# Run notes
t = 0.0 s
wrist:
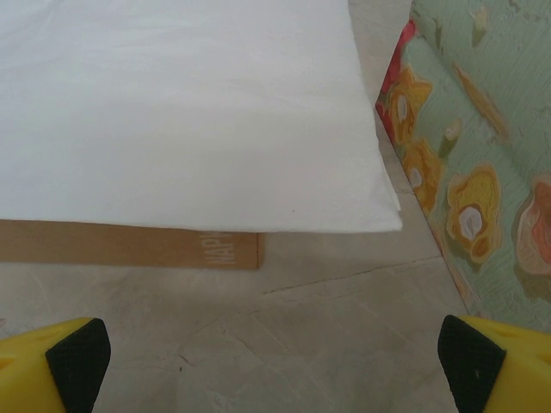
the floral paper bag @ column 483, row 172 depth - 13 cm
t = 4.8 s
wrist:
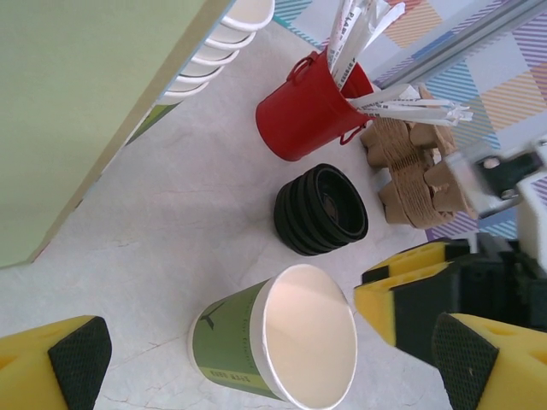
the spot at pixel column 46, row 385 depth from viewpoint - 7 cm
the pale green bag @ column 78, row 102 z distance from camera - 7 cm
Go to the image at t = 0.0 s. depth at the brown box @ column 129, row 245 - 13 cm
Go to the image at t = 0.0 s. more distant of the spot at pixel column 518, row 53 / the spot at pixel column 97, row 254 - the spot at pixel column 97, row 254
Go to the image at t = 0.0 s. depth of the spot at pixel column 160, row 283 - 15 cm
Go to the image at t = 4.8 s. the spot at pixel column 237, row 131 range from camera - 39 cm
